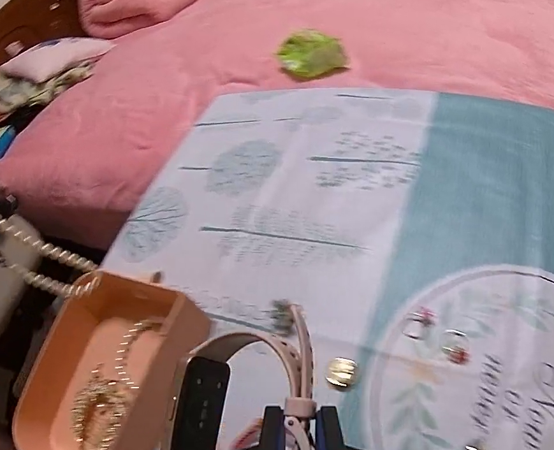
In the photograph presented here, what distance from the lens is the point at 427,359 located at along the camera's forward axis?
0.762 ft

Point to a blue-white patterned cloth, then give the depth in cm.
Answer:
(519,195), 29.2 cm

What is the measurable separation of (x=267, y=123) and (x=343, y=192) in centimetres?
15.8

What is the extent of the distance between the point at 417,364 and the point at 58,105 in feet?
4.874

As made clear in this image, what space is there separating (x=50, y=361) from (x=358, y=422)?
0.883 feet

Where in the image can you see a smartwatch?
[200, 412]

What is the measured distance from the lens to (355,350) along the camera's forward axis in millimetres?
253

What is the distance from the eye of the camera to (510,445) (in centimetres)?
17.8

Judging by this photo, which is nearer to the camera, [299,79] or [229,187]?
[229,187]

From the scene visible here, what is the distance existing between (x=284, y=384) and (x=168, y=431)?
0.141 metres

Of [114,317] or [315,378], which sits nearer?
[315,378]

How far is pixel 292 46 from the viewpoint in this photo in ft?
2.507

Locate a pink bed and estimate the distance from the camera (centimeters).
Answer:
(361, 17), 90.7 centimeters

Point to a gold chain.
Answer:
[100,406]

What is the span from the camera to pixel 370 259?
295 millimetres

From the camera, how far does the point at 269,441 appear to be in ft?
0.301

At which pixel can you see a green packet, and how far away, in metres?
(310, 51), 0.706 metres

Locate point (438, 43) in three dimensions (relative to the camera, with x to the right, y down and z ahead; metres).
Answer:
(0.328, -0.406, 0.722)

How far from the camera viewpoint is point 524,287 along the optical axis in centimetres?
24.1

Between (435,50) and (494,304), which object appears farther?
(435,50)

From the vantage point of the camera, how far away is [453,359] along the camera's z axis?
226mm

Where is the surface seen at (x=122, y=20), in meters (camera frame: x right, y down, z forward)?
(-0.727, -1.019, 1.583)
